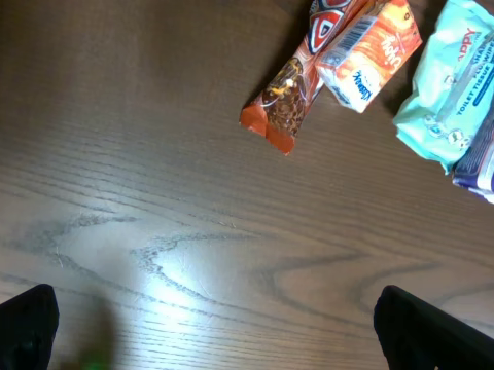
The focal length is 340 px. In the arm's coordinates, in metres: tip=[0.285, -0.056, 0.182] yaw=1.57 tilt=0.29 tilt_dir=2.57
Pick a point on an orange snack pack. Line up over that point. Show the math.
Orange snack pack: pixel (368, 51)
Where the gripper would land: (177, 175)
Gap right in the picture ≈ 0.134 m
Gap up in the picture ≈ 0.096 m
Picture right, in the arm's axes = (cos(yaw), sin(yaw)) = (cos(1.57), sin(1.57)) = (0.001, 1.000)
Picture up, in the arm's axes = (-sin(yaw), cos(yaw)) = (-1.000, 0.001)
Move = gap right · picture right + gap up · picture up = 0.134 · (0.001, 1.000) + 0.096 · (-1.000, 0.001) = (-0.096, 0.134) m
Target = tip + move = (0.285, -0.056) + (-0.096, 0.134) = (0.189, 0.078) m
Distance to move = √((-0.096)² + 0.134²) = 0.165 m
Lined up before the move (within 0.02 m)? 0.165 ≥ 0.02, so no
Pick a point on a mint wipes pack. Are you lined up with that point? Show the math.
Mint wipes pack: pixel (471, 47)
Where the gripper would land: (177, 175)
Gap right in the picture ≈ 0.219 m
Gap up in the picture ≈ 0.103 m
Picture right, in the arm's axes = (cos(yaw), sin(yaw)) = (cos(1.57), sin(1.57)) = (0.001, 1.000)
Picture up, in the arm's axes = (-sin(yaw), cos(yaw)) = (-1.000, 0.001)
Move = gap right · picture right + gap up · picture up = 0.219 · (0.001, 1.000) + 0.103 · (-1.000, 0.001) = (-0.103, 0.219) m
Target = tip + move = (0.285, -0.056) + (-0.103, 0.219) = (0.182, 0.163) m
Distance to move = √((-0.103)² + 0.219²) = 0.242 m
Lined up (within 0.02 m)? 0.242 ≥ 0.02, so no
